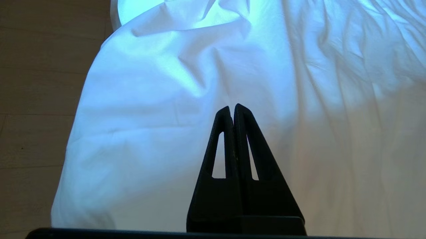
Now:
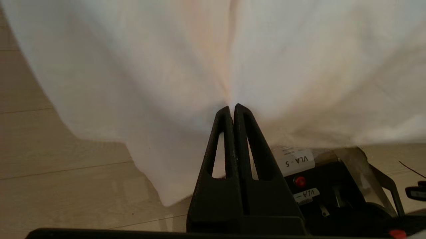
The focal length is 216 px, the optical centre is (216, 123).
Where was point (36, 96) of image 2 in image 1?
[9, 218]
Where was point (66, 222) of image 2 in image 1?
out of view
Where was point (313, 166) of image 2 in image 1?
out of view
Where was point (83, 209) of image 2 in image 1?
out of view
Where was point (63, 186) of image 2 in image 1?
out of view
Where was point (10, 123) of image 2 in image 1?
out of view
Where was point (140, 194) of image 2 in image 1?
out of view
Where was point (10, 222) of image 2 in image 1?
out of view
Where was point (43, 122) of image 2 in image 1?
out of view
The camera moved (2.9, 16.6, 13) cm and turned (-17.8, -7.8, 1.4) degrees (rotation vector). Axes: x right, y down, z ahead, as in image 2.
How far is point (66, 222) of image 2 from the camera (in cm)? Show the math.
Same point in image 1: out of view, so can't triangulate
Depth by eye ≈ 66.5 cm
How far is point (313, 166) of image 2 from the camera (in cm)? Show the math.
Same point in image 1: out of view, so can't triangulate
Depth by eye ≈ 54.4 cm
